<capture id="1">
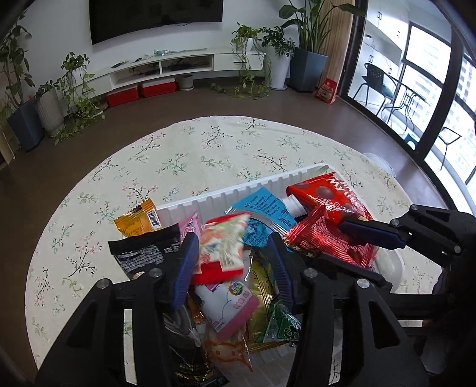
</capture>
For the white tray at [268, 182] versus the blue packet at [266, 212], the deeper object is the white tray.
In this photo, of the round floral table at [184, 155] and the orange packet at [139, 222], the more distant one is the round floral table.
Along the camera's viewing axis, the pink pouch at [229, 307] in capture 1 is 3.9in out.
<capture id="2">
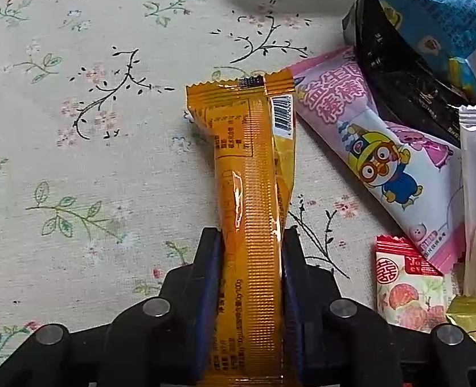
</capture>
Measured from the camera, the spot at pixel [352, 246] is 5.4in away.
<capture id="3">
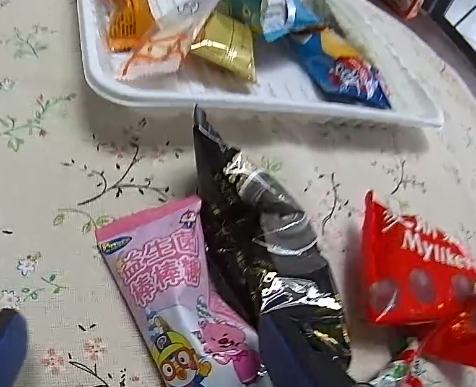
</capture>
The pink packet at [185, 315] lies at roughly 5.3in from the camera.
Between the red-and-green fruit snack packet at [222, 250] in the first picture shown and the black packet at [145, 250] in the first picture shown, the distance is 2.2in.
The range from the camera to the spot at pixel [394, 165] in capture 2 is 5.0in.
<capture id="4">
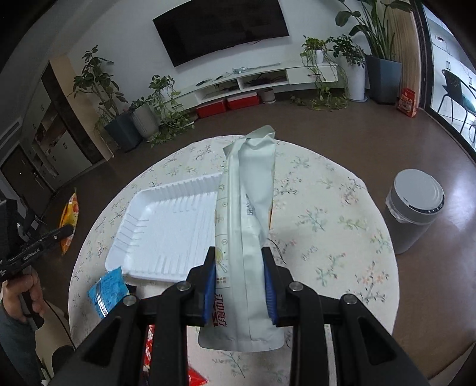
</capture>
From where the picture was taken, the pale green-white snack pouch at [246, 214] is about 4.3in away.
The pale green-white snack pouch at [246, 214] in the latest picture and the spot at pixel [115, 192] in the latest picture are 76.2in apart.
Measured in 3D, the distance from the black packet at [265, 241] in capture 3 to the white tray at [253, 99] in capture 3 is 3.1in.
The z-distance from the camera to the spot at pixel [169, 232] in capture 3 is 6.0in.
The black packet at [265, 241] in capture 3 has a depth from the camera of 6.1in.
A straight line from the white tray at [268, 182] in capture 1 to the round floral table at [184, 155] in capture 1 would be 5.3in long.
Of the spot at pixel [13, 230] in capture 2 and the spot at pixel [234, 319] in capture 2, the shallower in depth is the spot at pixel [234, 319] in capture 2.
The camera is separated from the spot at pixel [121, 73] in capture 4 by 59.7in.
